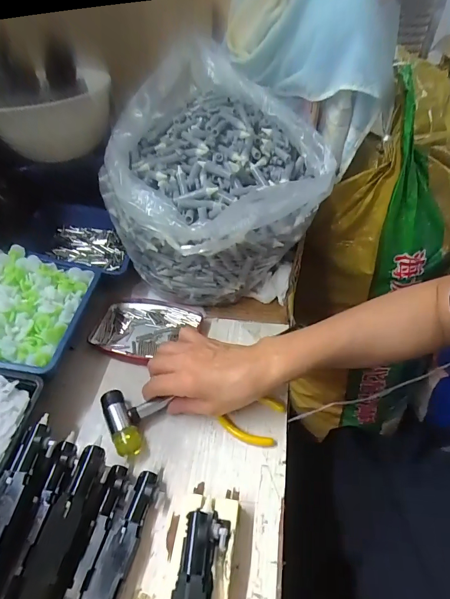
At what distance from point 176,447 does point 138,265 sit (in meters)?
0.215

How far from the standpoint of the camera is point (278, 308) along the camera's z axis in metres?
0.458

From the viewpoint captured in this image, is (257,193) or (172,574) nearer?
(172,574)

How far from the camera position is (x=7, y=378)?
335mm

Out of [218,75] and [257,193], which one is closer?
[257,193]

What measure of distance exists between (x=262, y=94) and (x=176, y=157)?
4.81 inches

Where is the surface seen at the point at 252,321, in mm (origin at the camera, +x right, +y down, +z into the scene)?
(33, 27, 445)

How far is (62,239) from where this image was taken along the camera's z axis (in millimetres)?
506

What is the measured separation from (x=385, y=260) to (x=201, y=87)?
322mm

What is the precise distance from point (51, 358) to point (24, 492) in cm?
11.8

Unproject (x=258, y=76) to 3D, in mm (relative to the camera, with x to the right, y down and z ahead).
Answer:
(42, -278, 458)

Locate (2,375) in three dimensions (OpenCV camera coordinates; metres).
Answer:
(-0.203, 0.069, 0.336)

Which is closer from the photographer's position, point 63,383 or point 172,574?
point 172,574

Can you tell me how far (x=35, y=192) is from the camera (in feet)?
1.624

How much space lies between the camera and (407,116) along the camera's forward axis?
37.7 cm

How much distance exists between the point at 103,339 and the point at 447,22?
1771 millimetres

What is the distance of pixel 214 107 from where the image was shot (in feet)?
1.562

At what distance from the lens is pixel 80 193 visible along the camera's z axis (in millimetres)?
504

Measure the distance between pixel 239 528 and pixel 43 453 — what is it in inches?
6.73

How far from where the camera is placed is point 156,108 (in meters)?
0.465

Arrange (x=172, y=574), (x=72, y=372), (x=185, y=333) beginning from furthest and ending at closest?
(x=72, y=372) > (x=185, y=333) > (x=172, y=574)

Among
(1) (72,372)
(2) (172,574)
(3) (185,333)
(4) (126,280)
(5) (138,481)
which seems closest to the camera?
(2) (172,574)

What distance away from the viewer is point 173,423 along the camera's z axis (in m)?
0.365
